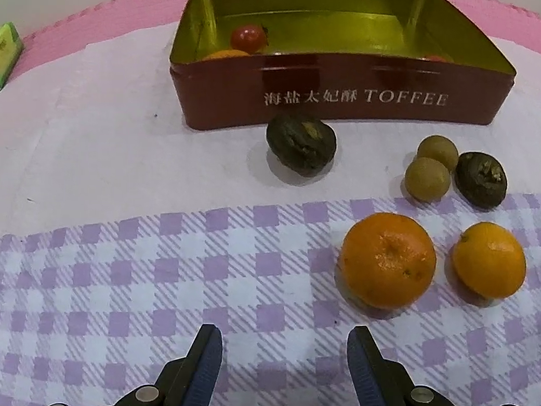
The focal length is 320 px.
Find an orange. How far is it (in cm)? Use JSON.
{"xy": [386, 257], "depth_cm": 12.1}
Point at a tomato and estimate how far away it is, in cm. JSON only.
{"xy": [250, 36], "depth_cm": 20.6}
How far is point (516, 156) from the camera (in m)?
0.19
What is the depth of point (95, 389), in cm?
12.7
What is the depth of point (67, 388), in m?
0.13
